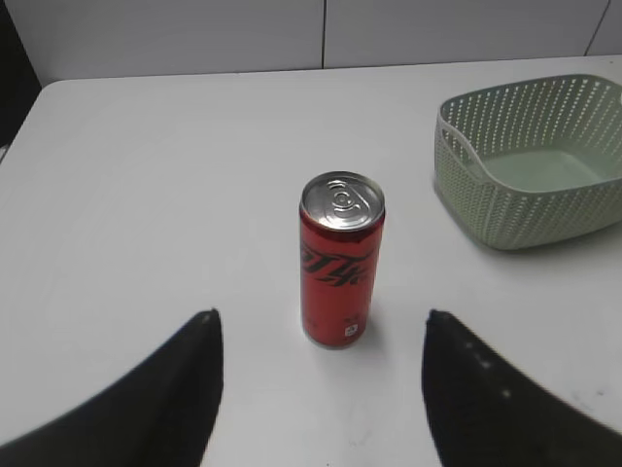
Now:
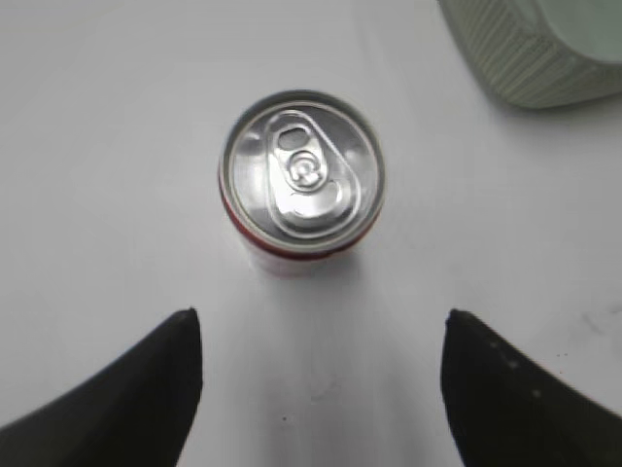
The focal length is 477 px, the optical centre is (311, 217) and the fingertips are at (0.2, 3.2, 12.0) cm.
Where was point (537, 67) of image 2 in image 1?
[492, 207]
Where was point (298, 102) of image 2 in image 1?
[340, 176]
